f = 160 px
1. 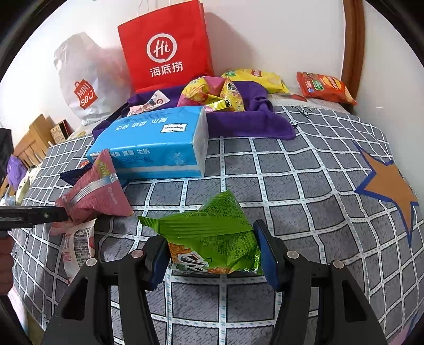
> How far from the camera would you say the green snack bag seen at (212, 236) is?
~3.4 in
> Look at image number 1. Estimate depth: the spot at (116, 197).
~6.1 in
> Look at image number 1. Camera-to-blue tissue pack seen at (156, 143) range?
~6.0 in
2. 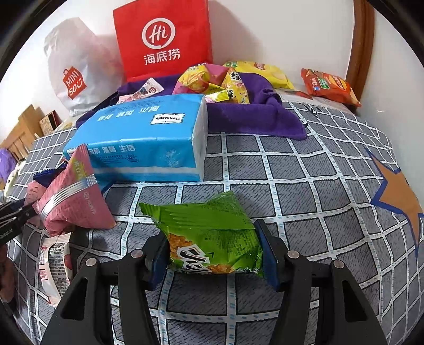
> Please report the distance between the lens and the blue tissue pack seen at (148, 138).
~4.4 in
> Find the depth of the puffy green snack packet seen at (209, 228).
~3.4 in
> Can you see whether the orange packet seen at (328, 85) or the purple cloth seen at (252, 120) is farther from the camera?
The orange packet
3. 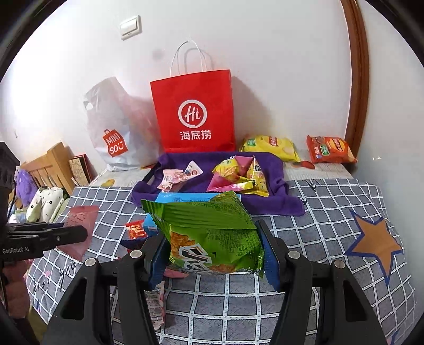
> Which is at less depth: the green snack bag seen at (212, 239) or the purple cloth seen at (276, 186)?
The green snack bag
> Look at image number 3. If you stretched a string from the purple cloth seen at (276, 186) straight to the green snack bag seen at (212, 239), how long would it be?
~10.6 in
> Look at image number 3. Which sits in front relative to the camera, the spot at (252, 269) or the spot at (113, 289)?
The spot at (252, 269)
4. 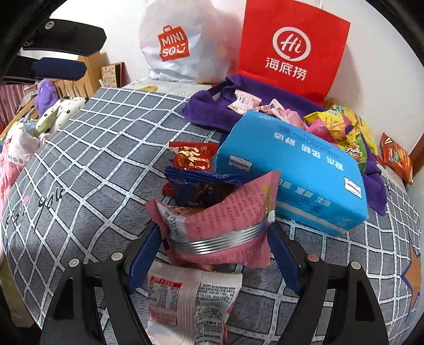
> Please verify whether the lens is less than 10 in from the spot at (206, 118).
Yes
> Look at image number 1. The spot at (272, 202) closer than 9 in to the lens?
Yes
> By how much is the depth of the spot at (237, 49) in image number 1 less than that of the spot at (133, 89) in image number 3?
4.4 in
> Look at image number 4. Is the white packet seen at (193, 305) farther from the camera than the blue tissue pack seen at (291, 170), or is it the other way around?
The blue tissue pack
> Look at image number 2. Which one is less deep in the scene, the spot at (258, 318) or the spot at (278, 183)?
The spot at (258, 318)
